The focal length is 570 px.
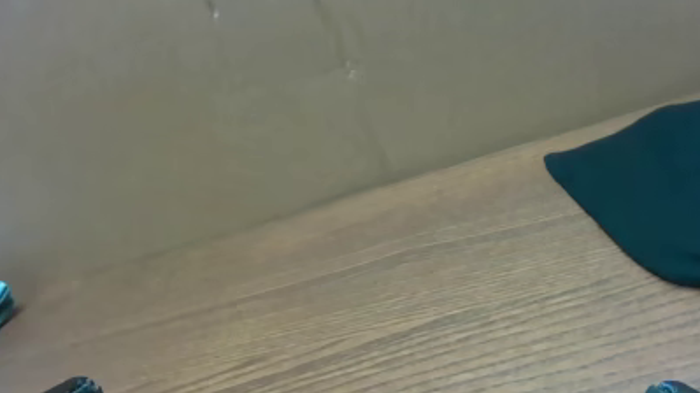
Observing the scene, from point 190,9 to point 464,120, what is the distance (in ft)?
0.997

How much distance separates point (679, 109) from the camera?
1.651 feet

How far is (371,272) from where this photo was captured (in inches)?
19.52

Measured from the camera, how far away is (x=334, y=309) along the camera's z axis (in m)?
0.468

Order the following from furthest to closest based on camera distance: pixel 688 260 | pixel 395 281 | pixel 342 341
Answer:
1. pixel 395 281
2. pixel 342 341
3. pixel 688 260

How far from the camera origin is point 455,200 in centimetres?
55.1

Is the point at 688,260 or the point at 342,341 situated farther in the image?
the point at 342,341

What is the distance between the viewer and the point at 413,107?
611 mm

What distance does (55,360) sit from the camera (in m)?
0.581

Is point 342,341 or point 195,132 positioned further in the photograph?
point 195,132

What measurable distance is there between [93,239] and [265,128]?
11.36 inches

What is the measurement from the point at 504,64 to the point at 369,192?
203mm

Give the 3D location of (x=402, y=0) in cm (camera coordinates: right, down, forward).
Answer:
(5.2, -19.1, 55.6)

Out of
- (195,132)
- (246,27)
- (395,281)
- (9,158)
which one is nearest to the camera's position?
(395,281)

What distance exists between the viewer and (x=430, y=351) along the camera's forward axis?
0.378 meters

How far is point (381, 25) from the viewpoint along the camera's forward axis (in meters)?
0.570

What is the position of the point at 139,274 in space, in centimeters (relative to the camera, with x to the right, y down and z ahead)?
(-25.4, 9.5, 69.9)

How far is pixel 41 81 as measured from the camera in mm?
632

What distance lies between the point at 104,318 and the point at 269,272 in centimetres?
20.1

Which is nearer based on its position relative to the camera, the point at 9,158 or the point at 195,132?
the point at 195,132

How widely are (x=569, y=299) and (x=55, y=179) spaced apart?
60.4cm

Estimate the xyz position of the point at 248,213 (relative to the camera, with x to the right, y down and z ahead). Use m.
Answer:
(-0.122, 0.020, 0.698)

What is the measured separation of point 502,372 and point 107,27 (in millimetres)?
509
